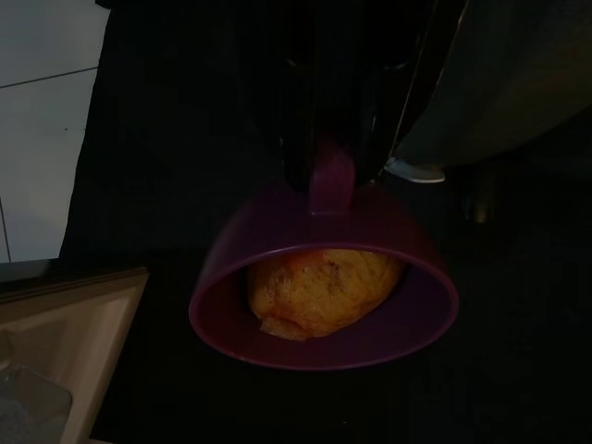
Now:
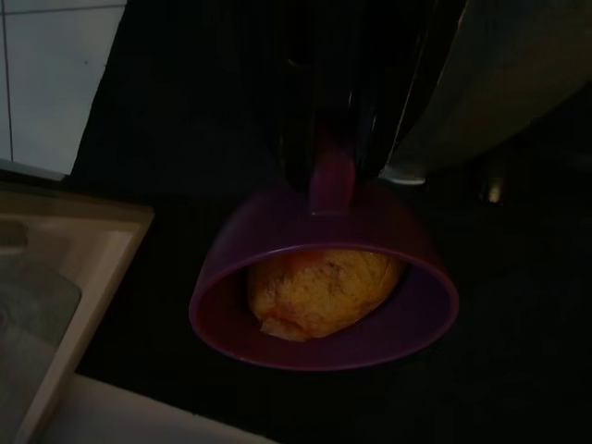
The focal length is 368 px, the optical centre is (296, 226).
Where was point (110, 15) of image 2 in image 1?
[86, 77]
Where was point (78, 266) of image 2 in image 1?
[76, 345]
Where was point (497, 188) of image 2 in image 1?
[484, 208]
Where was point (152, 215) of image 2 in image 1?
[146, 274]
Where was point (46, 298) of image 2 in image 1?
[37, 409]
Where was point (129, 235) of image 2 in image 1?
[126, 300]
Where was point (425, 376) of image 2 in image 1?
[437, 405]
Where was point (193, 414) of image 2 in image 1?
out of view
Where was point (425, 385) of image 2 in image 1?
[438, 415]
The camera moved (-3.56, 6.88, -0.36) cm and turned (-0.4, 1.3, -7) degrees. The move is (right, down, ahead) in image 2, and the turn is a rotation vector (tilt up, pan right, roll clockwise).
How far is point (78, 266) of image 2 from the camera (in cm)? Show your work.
Same point in image 1: (76, 345)
Lens distortion: small
Corrected for the turn = (76, 345) rotated by (0.4, -1.3, 7) degrees = (52, 315)
Parallax in y = 315 - 266 = 49 px
Pixels from centre = 315 - 226 = 89 px
Depth = (focal length * move down - pixels from centre * move ahead) / parallax = (368 * 6.88 - 89 * (-0.36)) / 49 = (2531.84 - (-32.04)) / 49 = 2563.88 / 49 = 52.3 cm
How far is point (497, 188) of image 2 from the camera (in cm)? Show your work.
Same point in image 1: (484, 208)
Lens distortion: small
Corrected for the turn = (484, 208) rotated by (0.4, -1.3, 7) degrees = (475, 228)
Parallax in y = 228 - 188 = 40 px
Pixels from centre = 228 - 226 = 2 px
Depth = (focal length * move down - pixels from centre * move ahead) / parallax = (368 * 6.88 - 2 * (-0.36)) / 40 = (2531.84 - (-0.72)) / 40 = 2532.56 / 40 = 63.3 cm
